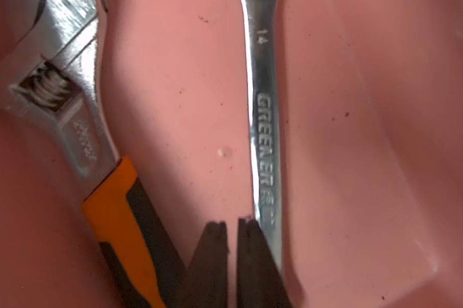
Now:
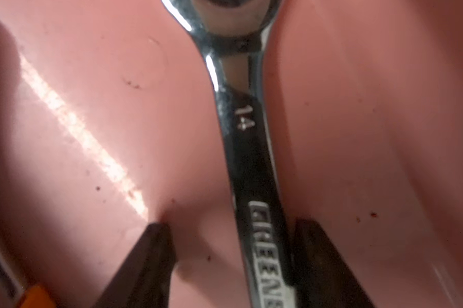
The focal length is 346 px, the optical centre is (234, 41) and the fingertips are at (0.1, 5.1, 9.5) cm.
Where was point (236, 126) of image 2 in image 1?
[256, 41]
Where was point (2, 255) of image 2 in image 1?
[108, 131]
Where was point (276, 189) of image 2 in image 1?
[275, 86]
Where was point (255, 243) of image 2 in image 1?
[259, 124]
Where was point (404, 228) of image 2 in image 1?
[365, 124]
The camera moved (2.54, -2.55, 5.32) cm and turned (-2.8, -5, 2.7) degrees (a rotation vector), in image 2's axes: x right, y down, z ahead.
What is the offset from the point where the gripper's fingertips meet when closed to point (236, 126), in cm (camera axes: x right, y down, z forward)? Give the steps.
In image 1: (256, 41)
Lens distortion: small
Without the rotation = (256, 41) rotated by (2.8, 5, -2.7) degrees = (286, 22)
Shift in y = 22 - 126 = -104 px
Pixels from centre = 22 - 41 = -19 px
Depth = (focal length * move down - pixels from centre * move ahead) / shift = (346 * (-2.55) - (-19) * 5.32) / (-104) = (-882.3 - (-101.08)) / (-104) = -781.22 / (-104) = 7.5 cm
Right of the camera ≈ 0.1 cm
Down from the camera ≈ 1.7 cm
From the fingertips = (right, down, depth) - fingertips = (0.1, 1.7, 7.5) - (0.1, 5.1, 9.5) = (0.0, -3.4, -2.0) cm
If I closed now, would that point be between the fingertips? no
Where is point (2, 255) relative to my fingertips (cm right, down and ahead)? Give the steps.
In image 1: (108, 131)
Lens distortion: small
Without the rotation = (108, 131) rotated by (2.8, 5, -2.7) degrees = (146, 116)
Shift in x = 146 - 2 = 144 px
Pixels from centre = 146 - 234 = -88 px
Depth = (focal length * move right - pixels from centre * move ahead) / shift = (346 * 2.54 - (-88) * 5.32) / 144 = (878.84 - (-468.16)) / 144 = 1347 / 144 = 9.4 cm
Right of the camera ≈ -6.3 cm
Down from the camera ≈ 5.4 cm
From the fingertips = (right, down, depth) - fingertips = (-6.3, 5.4, 9.4) - (0.1, 5.1, 9.5) = (-6.4, 0.3, -0.1) cm
If I closed now, would that point be between the fingertips? no
